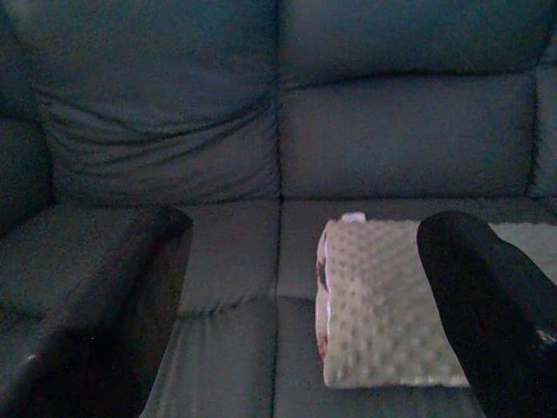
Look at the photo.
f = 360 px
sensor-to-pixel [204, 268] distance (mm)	594
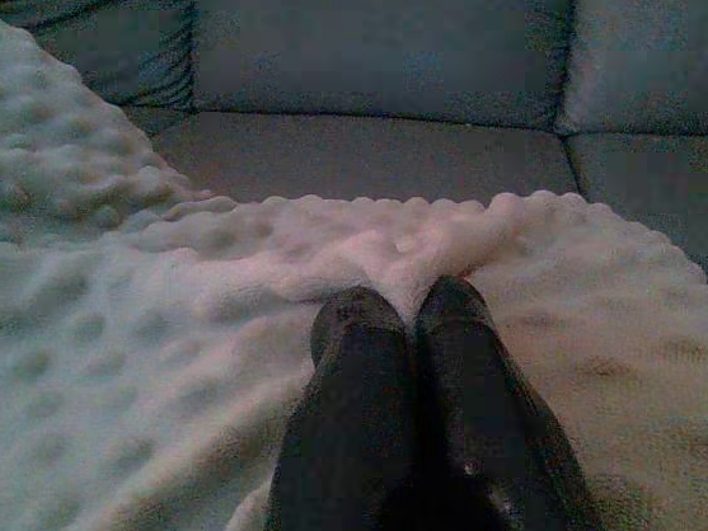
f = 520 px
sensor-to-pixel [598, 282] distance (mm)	131
